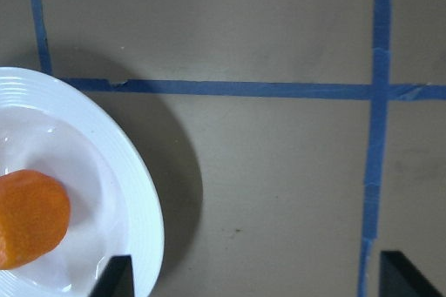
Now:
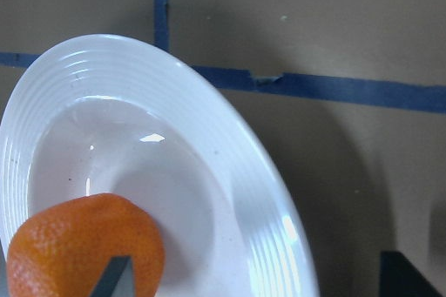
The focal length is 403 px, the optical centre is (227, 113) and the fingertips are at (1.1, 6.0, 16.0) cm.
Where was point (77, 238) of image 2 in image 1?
[11, 198]
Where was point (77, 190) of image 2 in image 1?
out of view
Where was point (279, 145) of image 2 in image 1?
[131, 122]
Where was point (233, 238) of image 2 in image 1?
[113, 181]
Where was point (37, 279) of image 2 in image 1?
out of view
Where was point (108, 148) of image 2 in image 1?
[16, 139]
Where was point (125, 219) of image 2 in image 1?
[39, 182]
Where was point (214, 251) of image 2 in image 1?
[103, 192]
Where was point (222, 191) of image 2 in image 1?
[101, 154]
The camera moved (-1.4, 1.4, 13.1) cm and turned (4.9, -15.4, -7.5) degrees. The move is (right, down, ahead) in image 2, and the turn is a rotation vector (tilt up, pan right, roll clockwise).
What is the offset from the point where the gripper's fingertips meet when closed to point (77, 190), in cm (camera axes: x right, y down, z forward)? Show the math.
Same point in image 1: out of view, so can't triangulate
Depth by eye ≈ 25.1 cm
Right of the camera = (x − centre x) × depth / focal length = (77 − 227) × 25.1 / 403 = -9.3 cm
Down from the camera = (y − centre y) × depth / focal length = (190 − 113) × 25.1 / 403 = 4.8 cm
Offset = (right, down, depth) − fingertips = (-9.3, 4.8, 25.1) − (1.1, 6.0, 16.0) = (-10.4, -1.2, 9.1) cm
Is that point where the fingertips would close? no
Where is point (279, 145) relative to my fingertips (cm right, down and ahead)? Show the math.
Same point in image 1: (131, 122)
Lens distortion: small
With the camera's turn undone = (131, 122) rotated by (-4.9, 15.4, 7.5) degrees = (238, 151)
Parallax in x = 238 − 279 = -41 px
Pixels from centre = 238 − 227 = 11 px
Depth = (focal length × move right − pixels from centre × move ahead) / parallax = (403 × (-1.4) − 11 × 13.1) / (-41) = (-564.2 − 144.1) / (-41) = -708.3 / (-41) = 17.3 cm
Right of the camera = (x − centre x) × depth / focal length = (279 − 227) × 17.3 / 403 = 2.2 cm
Down from the camera = (y − centre y) × depth / focal length = (145 − 113) × 17.3 / 403 = 1.4 cm
Offset = (right, down, depth) − fingertips = (2.2, 1.4, 17.3) − (1.1, 6.0, 16.0) = (1.1, -4.6, 1.3) cm
Is that point where the fingertips would close? no
